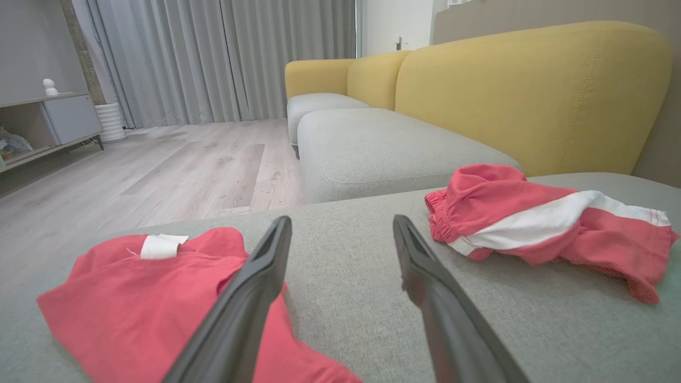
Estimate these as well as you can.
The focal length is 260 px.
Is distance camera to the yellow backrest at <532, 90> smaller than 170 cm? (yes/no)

Yes

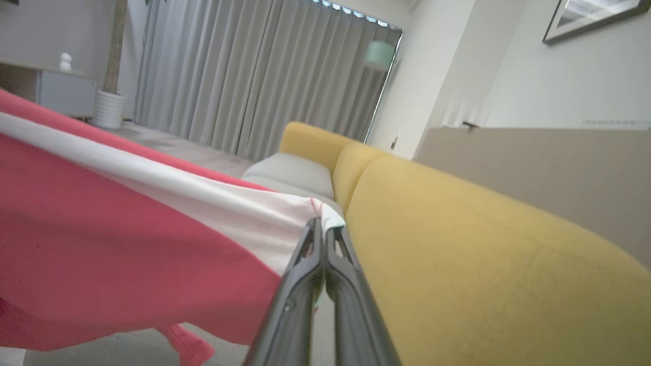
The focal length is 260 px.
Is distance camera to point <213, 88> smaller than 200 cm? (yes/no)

No

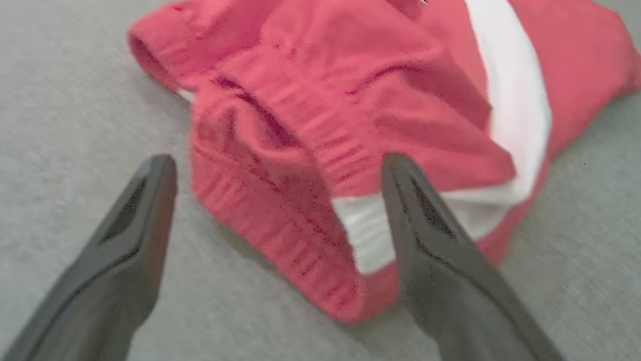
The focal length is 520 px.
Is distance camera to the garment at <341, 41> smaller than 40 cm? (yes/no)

Yes

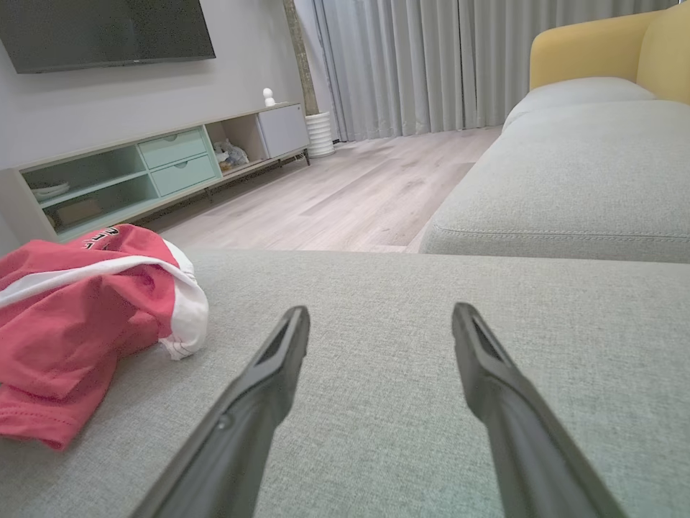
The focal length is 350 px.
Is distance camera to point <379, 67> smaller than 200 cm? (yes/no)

No

